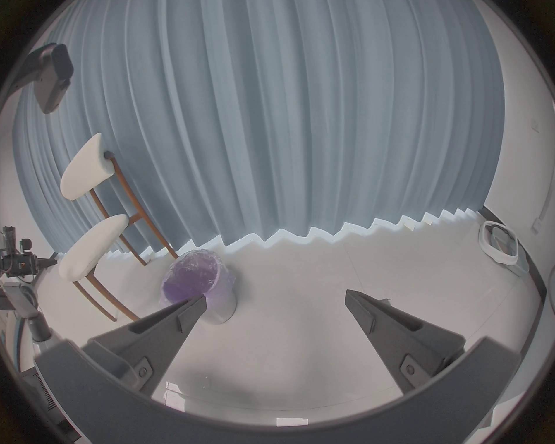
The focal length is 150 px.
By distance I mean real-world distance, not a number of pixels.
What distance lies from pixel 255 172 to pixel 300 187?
0.20m

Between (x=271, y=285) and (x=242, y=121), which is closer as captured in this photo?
(x=242, y=121)

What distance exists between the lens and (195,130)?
49.8 cm

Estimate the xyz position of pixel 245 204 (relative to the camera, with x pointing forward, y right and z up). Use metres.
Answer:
(0.780, -0.169, 0.093)

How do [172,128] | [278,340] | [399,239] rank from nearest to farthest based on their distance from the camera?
[278,340] → [172,128] → [399,239]

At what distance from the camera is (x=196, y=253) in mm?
518

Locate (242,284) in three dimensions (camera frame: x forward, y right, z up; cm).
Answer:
(67.0, -16.5, -29.0)

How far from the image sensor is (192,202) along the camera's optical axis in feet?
2.42

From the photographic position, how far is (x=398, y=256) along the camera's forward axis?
2.095 feet

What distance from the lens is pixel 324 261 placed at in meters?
0.71

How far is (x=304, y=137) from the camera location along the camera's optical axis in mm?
530

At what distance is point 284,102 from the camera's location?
1.534ft

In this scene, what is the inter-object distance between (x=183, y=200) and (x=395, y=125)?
1054mm

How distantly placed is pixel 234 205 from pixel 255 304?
0.49 m

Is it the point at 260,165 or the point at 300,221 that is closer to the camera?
the point at 260,165

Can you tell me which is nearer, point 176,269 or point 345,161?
point 176,269

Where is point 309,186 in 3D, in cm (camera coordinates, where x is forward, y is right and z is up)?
(66.9, 14.5, 15.9)

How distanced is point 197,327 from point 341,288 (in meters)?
0.63

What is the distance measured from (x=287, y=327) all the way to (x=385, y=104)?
37.19 inches

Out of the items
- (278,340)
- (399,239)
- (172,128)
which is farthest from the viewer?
(399,239)

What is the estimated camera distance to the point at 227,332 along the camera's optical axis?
490 mm

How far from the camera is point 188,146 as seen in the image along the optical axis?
1.676ft

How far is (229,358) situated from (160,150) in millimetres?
885
